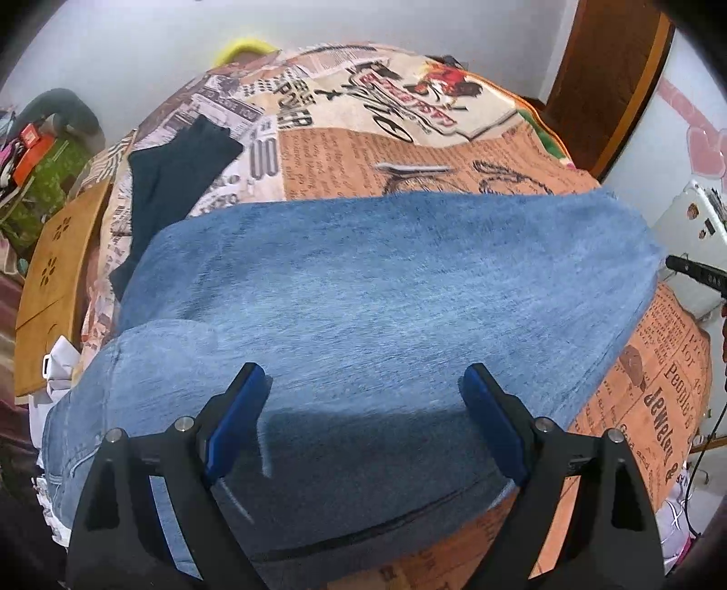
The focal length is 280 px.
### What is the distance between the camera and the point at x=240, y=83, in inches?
17 inches

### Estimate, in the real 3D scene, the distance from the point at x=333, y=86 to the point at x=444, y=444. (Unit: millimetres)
608 millimetres

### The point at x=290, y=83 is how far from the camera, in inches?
17 inches

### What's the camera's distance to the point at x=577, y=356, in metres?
0.13 metres

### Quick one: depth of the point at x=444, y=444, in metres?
0.11 metres

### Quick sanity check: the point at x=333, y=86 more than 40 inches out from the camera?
nope

